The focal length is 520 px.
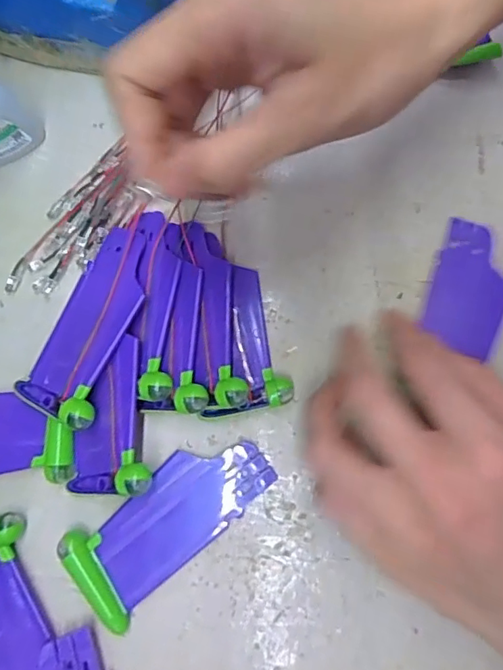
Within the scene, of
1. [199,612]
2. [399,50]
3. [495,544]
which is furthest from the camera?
[199,612]

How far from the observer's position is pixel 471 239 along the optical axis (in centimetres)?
25.3

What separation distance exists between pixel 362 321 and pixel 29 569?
18.4 cm

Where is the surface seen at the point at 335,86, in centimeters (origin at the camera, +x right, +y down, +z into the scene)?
(2.7, -7.9, 15.0)

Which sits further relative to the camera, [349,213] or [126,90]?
[349,213]

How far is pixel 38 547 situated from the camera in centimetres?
25.1

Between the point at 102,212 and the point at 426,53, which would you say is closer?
the point at 426,53

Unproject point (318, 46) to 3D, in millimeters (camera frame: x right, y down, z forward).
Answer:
(21, -89, 144)

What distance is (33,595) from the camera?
9.60 inches

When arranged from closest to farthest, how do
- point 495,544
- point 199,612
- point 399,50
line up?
point 399,50, point 495,544, point 199,612

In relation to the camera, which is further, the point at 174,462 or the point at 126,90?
the point at 174,462

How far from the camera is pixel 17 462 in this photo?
0.248m

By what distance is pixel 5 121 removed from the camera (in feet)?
0.808

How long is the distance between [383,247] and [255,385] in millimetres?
95

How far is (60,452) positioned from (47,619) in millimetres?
66

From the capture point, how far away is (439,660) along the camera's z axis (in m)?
0.235

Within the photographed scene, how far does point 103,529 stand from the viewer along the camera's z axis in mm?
246

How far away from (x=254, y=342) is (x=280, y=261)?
43mm

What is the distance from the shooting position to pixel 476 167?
26.0 cm

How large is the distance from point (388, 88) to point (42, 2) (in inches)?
7.26

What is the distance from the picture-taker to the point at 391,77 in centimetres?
15.4

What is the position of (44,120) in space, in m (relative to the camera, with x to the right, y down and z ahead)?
(-0.115, -0.123, 0.276)

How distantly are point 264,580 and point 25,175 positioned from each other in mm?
231
